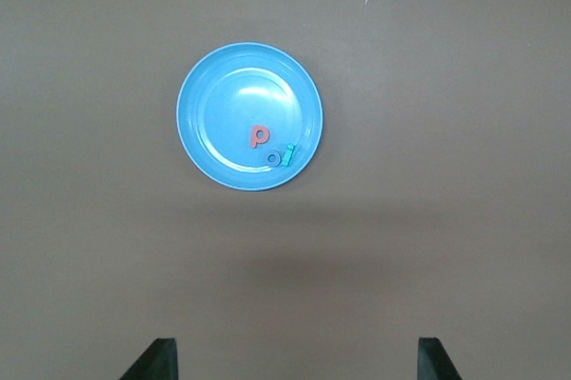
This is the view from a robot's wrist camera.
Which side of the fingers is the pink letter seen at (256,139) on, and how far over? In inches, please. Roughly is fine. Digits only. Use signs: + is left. 3
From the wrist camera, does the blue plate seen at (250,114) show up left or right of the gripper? left
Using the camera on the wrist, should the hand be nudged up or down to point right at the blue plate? up
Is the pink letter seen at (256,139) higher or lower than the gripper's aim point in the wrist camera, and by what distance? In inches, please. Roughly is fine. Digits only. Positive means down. -4
